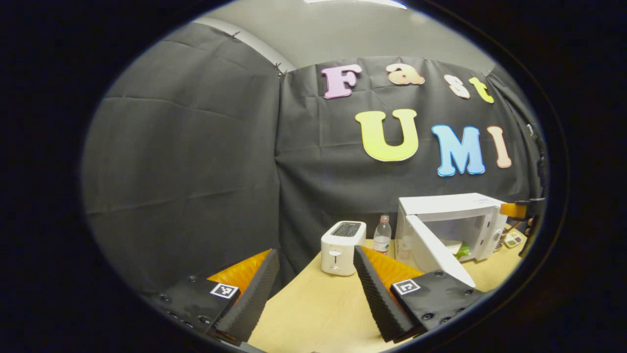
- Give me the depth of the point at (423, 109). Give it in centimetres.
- 66.3 centimetres
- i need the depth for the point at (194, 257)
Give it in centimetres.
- 43.2 centimetres
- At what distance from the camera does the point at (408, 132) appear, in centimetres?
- 69.6 centimetres
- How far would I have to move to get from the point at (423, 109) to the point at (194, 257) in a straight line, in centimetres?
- 144.3 centimetres
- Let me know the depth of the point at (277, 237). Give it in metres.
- 0.859 metres
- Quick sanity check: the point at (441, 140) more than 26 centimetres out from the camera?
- yes
